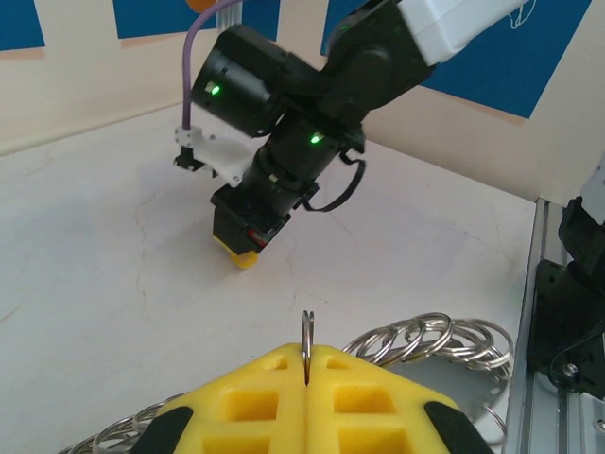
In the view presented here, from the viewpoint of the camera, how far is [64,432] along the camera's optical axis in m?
0.267

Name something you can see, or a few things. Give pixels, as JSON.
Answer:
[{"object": "thin keyring", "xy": [307, 331]}]

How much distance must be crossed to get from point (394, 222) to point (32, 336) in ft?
1.455

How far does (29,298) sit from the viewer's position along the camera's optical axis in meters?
0.352

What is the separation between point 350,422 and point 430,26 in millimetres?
247

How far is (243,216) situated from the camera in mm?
337

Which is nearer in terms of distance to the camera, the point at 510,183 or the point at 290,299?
the point at 290,299

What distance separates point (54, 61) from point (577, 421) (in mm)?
810

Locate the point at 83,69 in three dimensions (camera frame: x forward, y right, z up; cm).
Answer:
(62.2, -37.1, 26.5)

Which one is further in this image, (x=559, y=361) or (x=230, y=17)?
(x=230, y=17)

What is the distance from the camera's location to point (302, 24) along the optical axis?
76.5 centimetres

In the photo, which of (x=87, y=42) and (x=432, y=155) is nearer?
(x=87, y=42)

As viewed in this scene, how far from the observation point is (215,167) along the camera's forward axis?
1.148 ft

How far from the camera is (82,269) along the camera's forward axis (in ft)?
1.277

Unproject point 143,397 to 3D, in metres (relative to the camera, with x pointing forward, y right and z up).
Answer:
(0.294, -0.128, -0.137)

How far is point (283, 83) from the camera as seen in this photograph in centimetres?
27.2

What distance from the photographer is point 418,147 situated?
2.463 feet

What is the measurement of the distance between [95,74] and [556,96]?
0.776 metres
